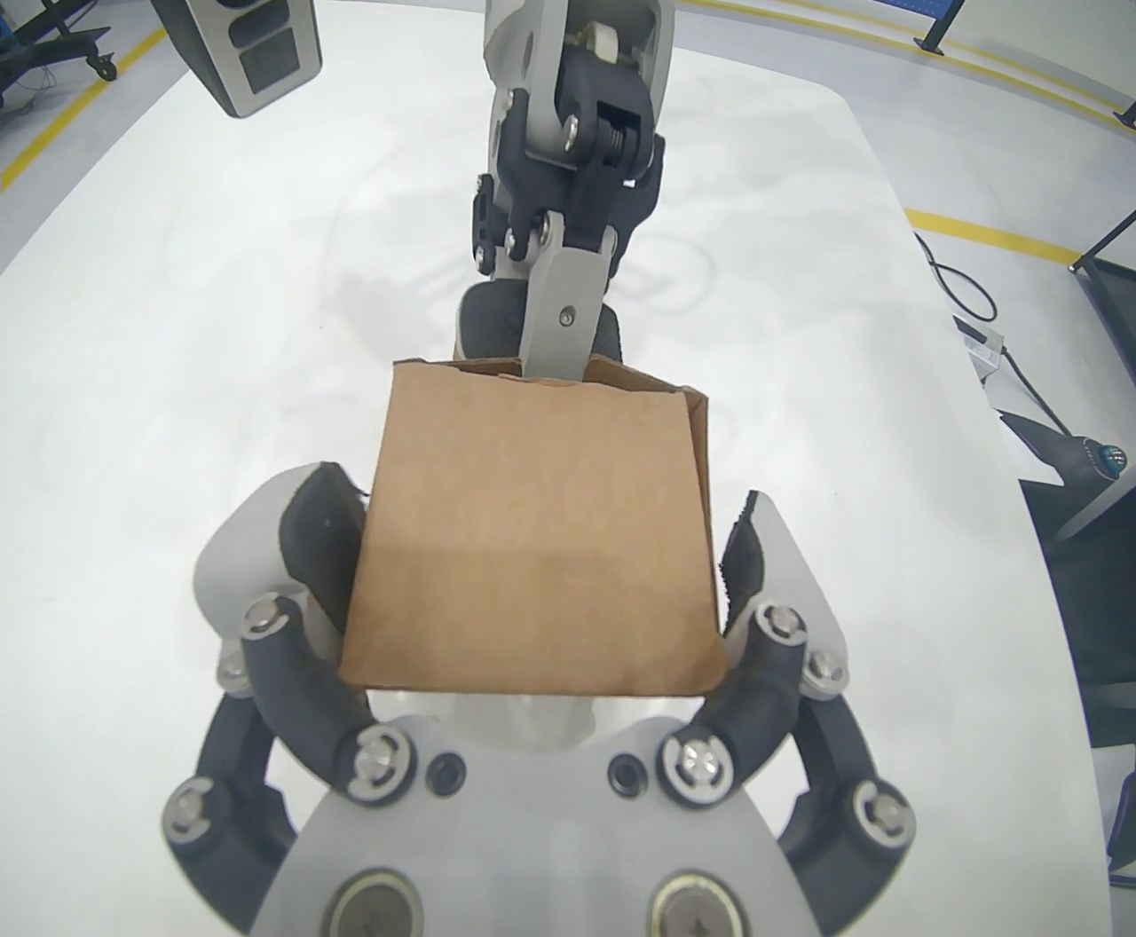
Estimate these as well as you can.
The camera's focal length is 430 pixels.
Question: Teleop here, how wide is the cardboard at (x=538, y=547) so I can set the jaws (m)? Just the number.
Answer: 0.080

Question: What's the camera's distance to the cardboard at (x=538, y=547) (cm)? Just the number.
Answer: 9.3

